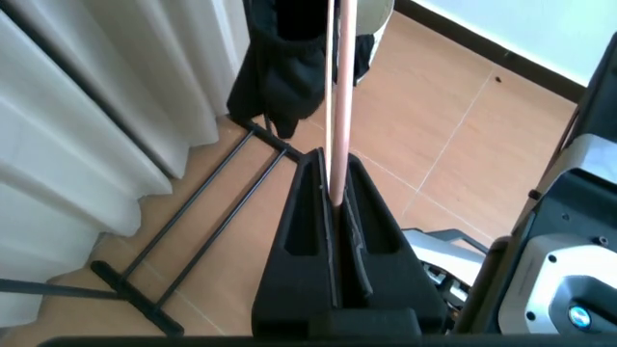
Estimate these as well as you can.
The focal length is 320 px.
Quick one: depth of pixel [554, 198]? Answer: 35.9 cm.
Would you say pixel [424, 23] or pixel [110, 120] is farther from the camera? Answer: That's pixel [424, 23].
Straight-line distance, pixel [434, 191] to pixel [424, 23]? Answer: It comes to 88.8 cm.
How far back from the lens is pixel [141, 206]? Answer: 115.1 cm from the camera.
How far is pixel [434, 191] from me, looking through this camera? Answer: 121.4 cm from the camera.
What depth would a depth sensor at the camera report for pixel [536, 313]? Answer: The depth is 29.4 cm.
Tell me how far into the scene pixel [207, 326] sits, measured from the camera. Answer: Pixel [207, 326] sits about 99.5 cm away.
